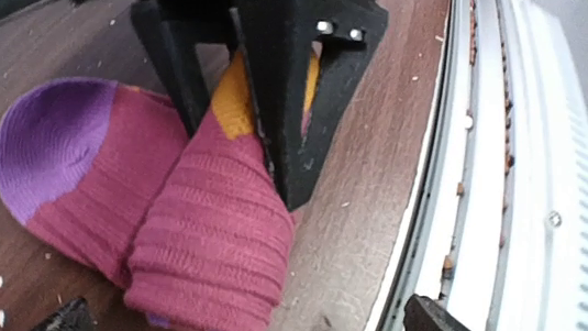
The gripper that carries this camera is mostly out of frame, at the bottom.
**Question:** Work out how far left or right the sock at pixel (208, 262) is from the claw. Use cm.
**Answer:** 1.1 centimeters left to line up with the sock at pixel (208, 262).

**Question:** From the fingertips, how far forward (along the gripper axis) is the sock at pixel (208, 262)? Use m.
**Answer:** About 0.009 meters.

